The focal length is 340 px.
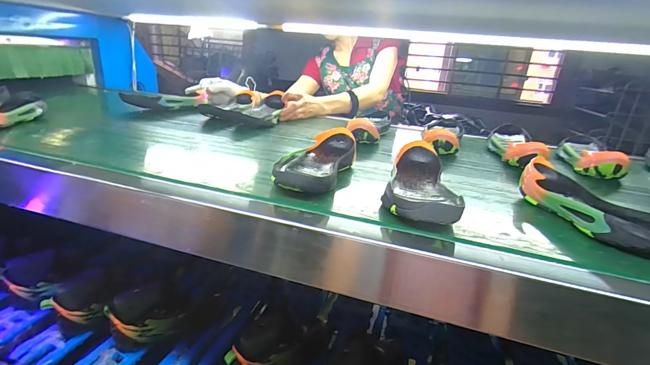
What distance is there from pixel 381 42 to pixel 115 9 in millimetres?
969

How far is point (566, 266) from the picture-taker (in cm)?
33.9

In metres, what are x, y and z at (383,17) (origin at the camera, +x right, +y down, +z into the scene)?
(0.245, -0.691, 1.418)

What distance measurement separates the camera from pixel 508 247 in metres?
0.372

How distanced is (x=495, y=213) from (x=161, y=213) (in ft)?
2.716

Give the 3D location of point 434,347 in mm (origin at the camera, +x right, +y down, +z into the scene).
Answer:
(240, 361, 740)

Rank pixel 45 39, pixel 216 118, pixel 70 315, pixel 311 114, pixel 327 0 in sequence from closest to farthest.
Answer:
1. pixel 70 315
2. pixel 216 118
3. pixel 311 114
4. pixel 45 39
5. pixel 327 0

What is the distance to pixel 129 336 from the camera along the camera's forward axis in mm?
676

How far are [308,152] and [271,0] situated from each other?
1.219 meters

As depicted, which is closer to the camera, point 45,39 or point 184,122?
point 184,122

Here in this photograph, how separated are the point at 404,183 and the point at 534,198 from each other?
193 millimetres

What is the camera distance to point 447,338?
0.743 meters

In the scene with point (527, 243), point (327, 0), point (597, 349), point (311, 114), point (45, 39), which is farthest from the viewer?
point (327, 0)

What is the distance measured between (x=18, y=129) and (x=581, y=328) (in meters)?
0.992

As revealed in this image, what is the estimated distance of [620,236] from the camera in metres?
0.380

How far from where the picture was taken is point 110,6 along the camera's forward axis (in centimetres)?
120.1

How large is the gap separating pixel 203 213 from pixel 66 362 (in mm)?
430

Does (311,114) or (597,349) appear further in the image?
(311,114)

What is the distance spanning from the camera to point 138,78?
1.478 metres

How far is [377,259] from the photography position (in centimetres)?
76.0

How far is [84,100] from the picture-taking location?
1320 mm

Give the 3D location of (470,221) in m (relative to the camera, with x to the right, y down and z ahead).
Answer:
(0.186, 0.049, 0.433)

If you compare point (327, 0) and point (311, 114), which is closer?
point (311, 114)
